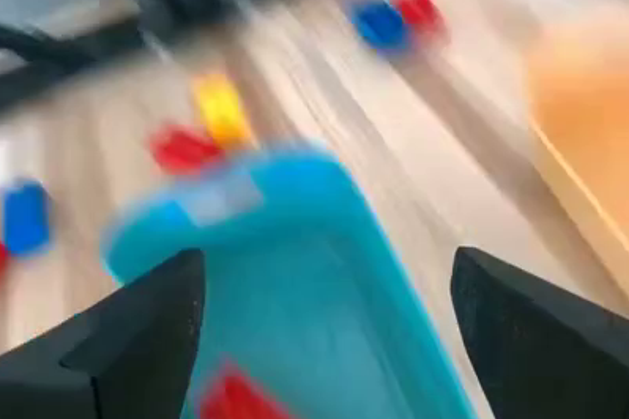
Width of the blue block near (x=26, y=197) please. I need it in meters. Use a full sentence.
The physical width of the blue block near (x=26, y=197) comes out to 0.038 m.
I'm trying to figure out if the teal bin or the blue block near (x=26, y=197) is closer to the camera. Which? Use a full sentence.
Comparing the teal bin and the blue block near (x=26, y=197), the smaller distance from the camera belongs to the teal bin.
